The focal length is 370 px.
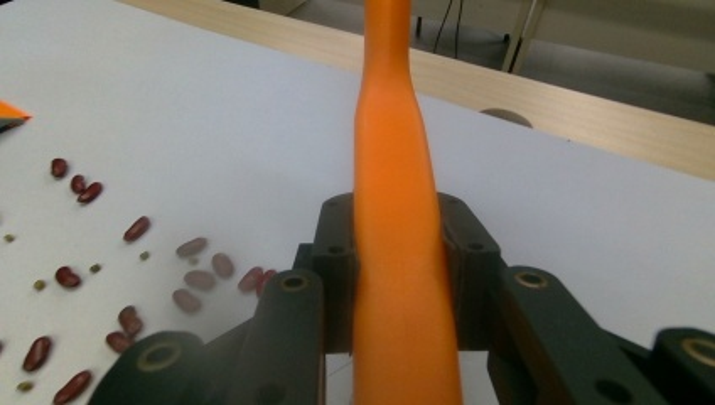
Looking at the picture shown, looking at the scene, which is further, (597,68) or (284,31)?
(597,68)

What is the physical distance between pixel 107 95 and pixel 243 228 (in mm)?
194

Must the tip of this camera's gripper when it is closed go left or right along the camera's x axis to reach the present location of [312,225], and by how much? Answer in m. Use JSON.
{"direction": "left", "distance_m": 0.034}

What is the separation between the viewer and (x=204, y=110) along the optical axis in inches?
11.07

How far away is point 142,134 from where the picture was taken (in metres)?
0.26

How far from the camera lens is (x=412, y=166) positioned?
0.08 meters

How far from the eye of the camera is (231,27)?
1.354 ft

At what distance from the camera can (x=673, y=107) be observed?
1335mm

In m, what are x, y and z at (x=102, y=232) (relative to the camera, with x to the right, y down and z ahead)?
(-0.145, 0.017, 0.207)

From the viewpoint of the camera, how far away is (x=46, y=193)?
22.7cm

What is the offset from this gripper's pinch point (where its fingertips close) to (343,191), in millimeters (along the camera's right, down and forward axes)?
(-17, -13, 113)

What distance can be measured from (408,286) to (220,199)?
0.18 meters

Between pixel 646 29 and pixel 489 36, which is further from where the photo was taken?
pixel 489 36

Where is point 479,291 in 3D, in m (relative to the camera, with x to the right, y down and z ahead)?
(0.025, 0.018, 0.075)

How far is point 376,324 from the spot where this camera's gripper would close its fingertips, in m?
0.04

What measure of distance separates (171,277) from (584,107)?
1.116ft

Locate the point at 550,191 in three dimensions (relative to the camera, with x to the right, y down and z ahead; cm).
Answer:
(11.9, -0.6, 22.4)

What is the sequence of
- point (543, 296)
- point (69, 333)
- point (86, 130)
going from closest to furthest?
point (543, 296) → point (69, 333) → point (86, 130)

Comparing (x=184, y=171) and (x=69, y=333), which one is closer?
(x=69, y=333)

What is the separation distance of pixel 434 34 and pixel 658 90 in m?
0.93

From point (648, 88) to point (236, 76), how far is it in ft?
5.50

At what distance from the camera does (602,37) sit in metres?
1.13

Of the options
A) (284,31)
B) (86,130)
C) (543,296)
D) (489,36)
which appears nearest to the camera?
(543,296)

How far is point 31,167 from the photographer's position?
24.2 centimetres

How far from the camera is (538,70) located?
1.50 metres

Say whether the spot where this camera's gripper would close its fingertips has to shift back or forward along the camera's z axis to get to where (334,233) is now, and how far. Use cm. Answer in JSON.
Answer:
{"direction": "back", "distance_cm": 2.9}

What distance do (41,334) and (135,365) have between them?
16.5 cm
